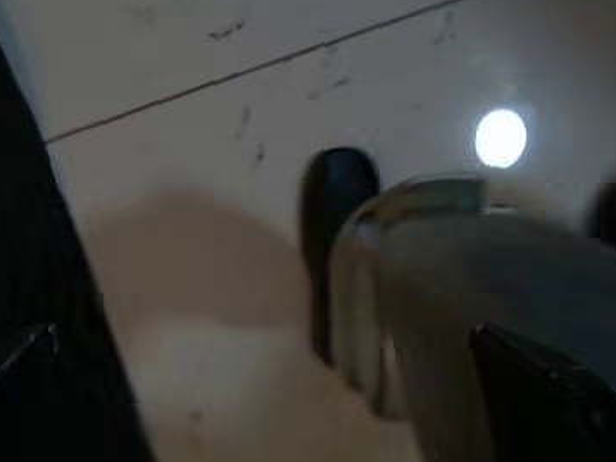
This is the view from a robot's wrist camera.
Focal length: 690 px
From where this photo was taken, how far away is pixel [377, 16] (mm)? 590 mm
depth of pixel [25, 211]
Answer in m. 0.546 m
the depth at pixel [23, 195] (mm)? 545 mm
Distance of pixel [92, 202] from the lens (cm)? 56.2 cm
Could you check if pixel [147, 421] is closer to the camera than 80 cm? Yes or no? Yes
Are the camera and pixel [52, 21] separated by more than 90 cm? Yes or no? No
